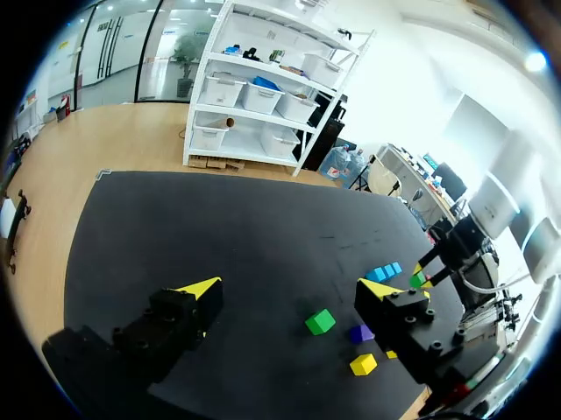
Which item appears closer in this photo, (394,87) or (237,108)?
(237,108)

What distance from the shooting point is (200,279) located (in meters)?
0.243

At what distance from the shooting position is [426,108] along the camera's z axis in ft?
7.099

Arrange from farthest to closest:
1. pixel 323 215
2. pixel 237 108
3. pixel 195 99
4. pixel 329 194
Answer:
pixel 237 108 → pixel 195 99 → pixel 329 194 → pixel 323 215

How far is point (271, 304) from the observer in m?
0.264

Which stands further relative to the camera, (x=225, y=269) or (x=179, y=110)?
(x=179, y=110)

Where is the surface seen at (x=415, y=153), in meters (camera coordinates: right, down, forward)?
(2.334, -1.118, 2.699)

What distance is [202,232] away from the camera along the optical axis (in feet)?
0.971

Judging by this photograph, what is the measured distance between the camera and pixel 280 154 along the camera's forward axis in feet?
5.564

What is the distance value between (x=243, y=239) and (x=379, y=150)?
119.54 inches

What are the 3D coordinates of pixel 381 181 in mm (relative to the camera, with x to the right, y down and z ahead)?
(862, -301, 1542)

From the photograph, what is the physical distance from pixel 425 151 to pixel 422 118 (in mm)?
723

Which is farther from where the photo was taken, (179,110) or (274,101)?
(179,110)

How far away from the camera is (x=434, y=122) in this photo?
2.378 meters

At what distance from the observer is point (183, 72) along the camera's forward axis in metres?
1.742

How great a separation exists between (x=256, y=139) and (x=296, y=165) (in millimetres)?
498

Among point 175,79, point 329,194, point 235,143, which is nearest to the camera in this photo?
point 329,194

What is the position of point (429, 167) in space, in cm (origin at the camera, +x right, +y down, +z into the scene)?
(222.0, -73.0, 221.2)

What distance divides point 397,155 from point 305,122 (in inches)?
55.79

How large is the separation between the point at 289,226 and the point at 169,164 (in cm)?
144.7

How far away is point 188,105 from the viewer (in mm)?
2142

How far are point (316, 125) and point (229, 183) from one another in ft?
4.803

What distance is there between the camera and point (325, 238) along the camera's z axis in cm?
41.5
